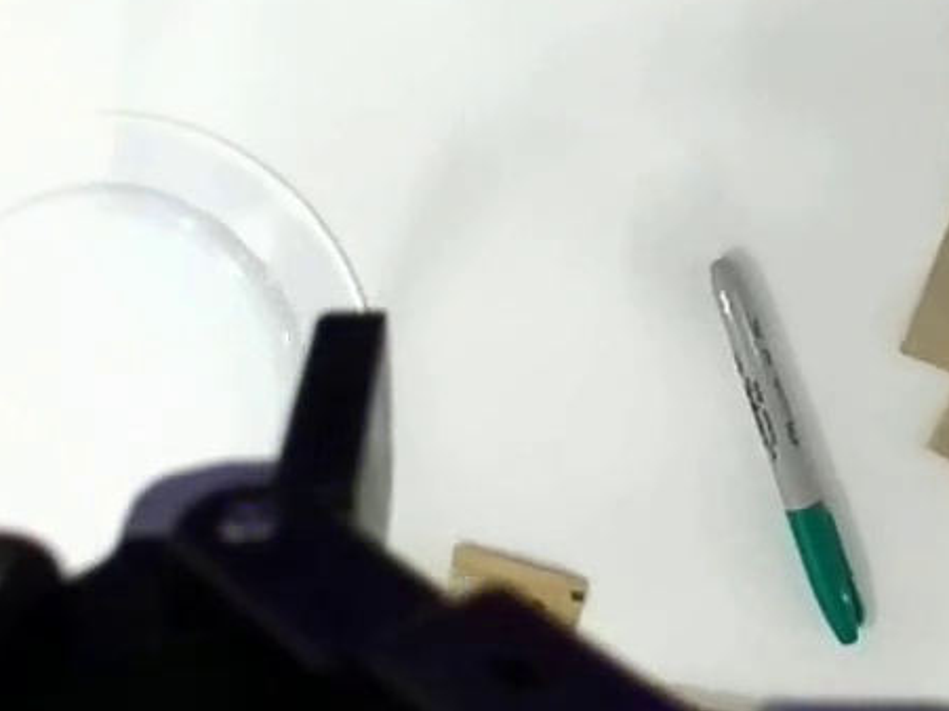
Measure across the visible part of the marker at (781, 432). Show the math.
Actual span ≈ 13.9 cm
Edge pixels: (722, 256), (851, 642)
Apparent span = √((851 − 722)² + (642 − 256)²) = 407 px
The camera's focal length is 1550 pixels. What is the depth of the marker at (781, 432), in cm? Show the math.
Depth = focal length × actual span / apparent span = 1550 × 13.9 / 407 = 52.9 cm
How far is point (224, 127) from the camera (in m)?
0.533
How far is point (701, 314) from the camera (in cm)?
52.2
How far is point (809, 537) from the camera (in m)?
0.522
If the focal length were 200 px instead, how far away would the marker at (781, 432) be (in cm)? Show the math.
Depth = focal length × actual span / apparent span = 200 × 13.9 / 407 = 6.8 cm
